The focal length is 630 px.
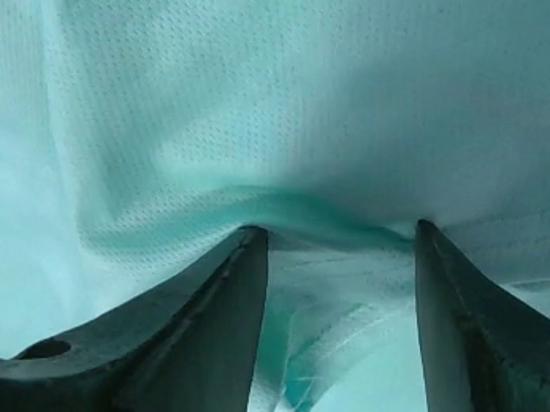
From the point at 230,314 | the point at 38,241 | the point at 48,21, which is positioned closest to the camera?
the point at 230,314

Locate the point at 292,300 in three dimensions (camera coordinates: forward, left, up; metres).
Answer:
(0.168, -0.005, -0.025)

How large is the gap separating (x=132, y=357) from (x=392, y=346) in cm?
10.7

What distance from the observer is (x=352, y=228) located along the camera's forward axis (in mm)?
147

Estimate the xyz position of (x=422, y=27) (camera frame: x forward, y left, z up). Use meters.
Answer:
(0.113, -0.028, 0.034)

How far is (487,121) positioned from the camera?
12.0 centimetres

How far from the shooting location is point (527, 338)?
0.254 feet

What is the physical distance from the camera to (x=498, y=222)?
13.5 centimetres

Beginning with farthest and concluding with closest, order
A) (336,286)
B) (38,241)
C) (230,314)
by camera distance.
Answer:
(38,241) > (336,286) > (230,314)

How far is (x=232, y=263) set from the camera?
11.7 cm

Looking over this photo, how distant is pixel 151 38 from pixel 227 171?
0.112ft

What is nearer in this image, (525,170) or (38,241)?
(525,170)

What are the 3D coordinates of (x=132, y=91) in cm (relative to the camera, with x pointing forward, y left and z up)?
(14.0, 3.1, 2.5)

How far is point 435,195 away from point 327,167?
0.081ft

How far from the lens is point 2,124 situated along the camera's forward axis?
16.8cm

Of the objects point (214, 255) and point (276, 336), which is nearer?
point (214, 255)

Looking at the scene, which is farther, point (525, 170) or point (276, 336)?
point (276, 336)

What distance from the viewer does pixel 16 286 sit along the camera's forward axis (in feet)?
0.690

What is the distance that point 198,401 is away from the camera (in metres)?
0.096

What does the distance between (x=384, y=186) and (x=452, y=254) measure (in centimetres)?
2.5

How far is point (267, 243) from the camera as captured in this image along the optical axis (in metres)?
0.148
